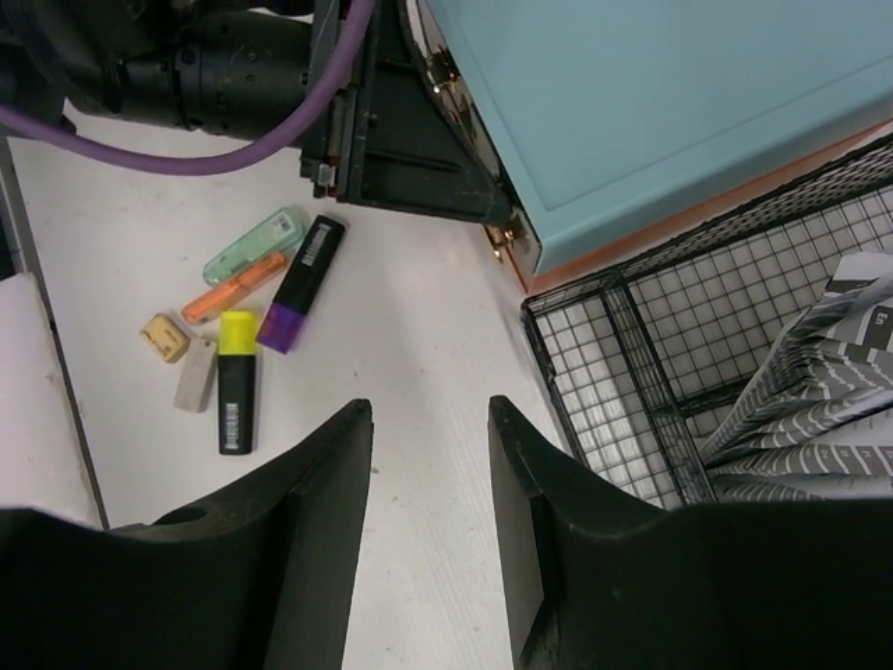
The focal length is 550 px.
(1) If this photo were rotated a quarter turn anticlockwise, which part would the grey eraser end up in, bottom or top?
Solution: bottom
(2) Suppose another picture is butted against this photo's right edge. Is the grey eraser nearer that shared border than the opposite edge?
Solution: no
